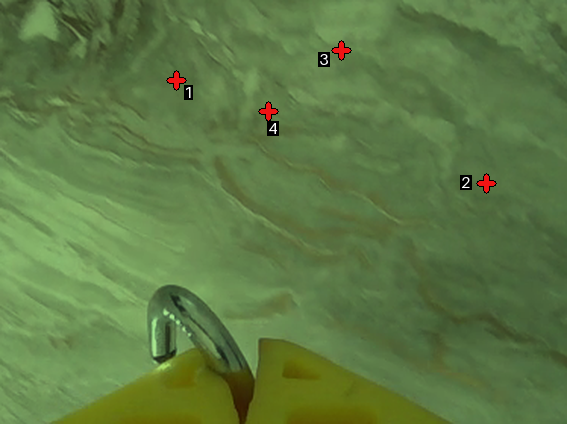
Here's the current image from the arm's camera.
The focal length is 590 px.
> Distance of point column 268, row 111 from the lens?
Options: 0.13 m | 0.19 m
0.19 m
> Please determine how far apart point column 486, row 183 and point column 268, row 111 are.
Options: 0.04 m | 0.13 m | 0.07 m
0.07 m
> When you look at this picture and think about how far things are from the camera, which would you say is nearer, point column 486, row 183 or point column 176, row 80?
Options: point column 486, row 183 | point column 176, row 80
point column 486, row 183
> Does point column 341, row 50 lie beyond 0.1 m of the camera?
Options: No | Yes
Yes
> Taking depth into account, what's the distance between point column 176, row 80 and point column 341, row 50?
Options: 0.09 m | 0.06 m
0.06 m
